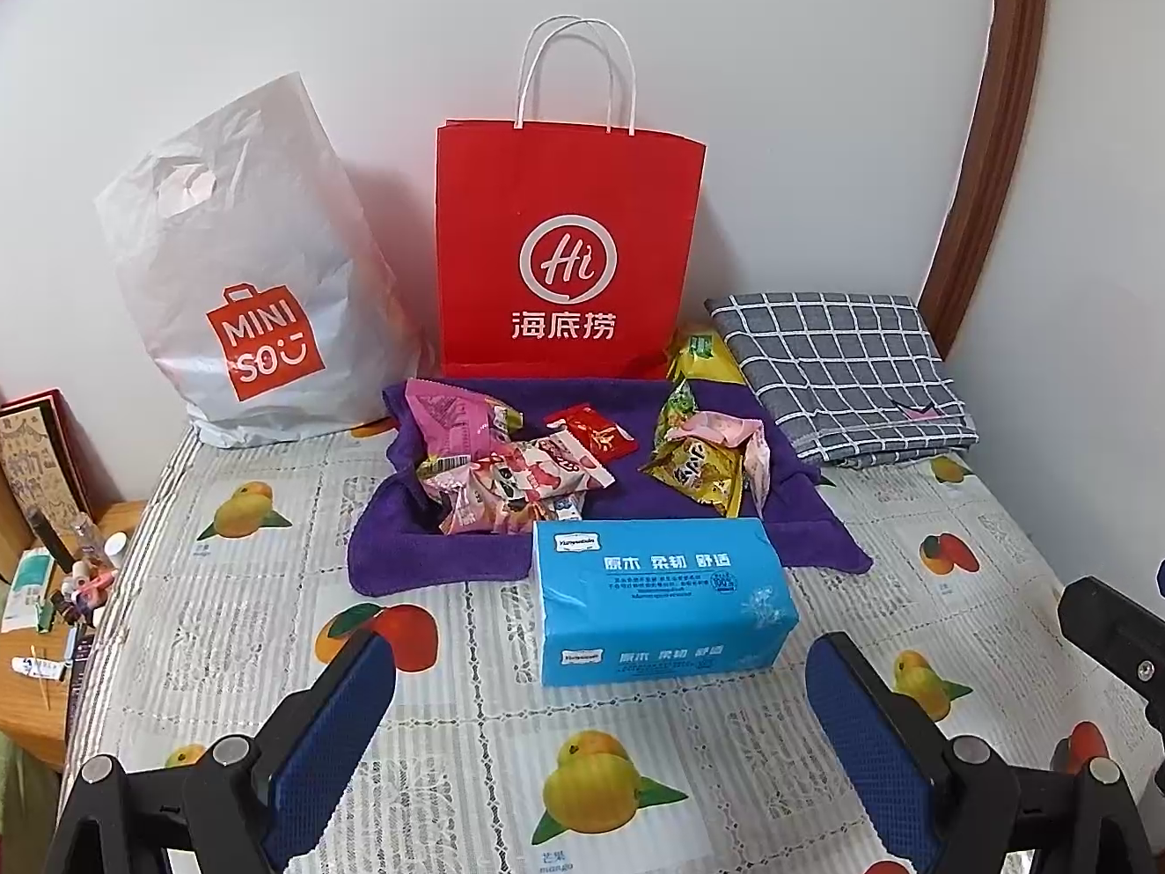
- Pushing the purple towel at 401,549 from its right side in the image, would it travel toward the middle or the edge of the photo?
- The edge
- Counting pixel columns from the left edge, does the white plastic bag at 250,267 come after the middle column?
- No
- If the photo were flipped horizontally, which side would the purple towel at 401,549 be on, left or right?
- Right
